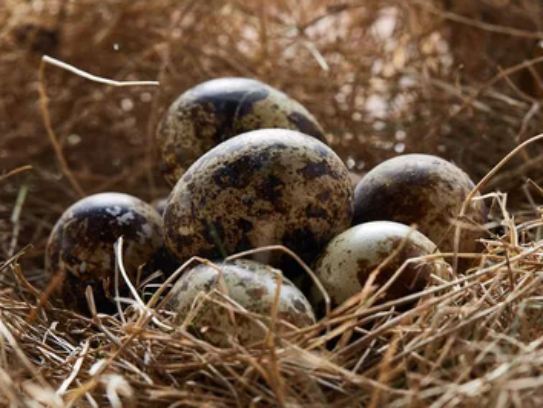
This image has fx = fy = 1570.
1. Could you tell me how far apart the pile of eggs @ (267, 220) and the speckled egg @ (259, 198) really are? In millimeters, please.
4 millimetres
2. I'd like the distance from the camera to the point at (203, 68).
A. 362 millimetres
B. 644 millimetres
A. 362 millimetres
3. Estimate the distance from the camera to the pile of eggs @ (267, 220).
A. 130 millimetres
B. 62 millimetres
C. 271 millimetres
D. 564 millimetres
C. 271 millimetres
